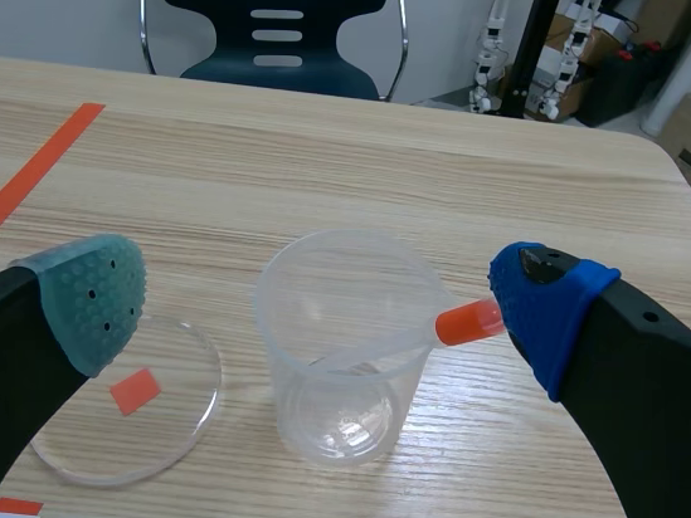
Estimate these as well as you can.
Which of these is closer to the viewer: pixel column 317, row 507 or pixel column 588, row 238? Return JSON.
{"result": "pixel column 317, row 507"}
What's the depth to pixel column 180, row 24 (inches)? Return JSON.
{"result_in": 43.3}
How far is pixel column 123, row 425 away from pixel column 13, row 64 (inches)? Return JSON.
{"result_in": 16.3}
